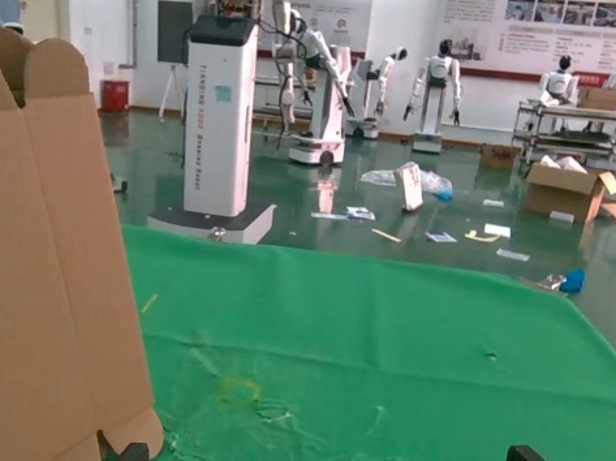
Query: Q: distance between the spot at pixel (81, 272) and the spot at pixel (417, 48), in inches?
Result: 249.3 inches.
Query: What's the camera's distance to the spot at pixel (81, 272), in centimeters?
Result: 33.8 centimeters.
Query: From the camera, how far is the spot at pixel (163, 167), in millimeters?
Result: 4129 millimeters.
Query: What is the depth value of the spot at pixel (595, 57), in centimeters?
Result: 573.7 centimeters.
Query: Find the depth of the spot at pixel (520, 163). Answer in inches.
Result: 220.6 inches.
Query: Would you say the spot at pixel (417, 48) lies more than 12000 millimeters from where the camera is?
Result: No.
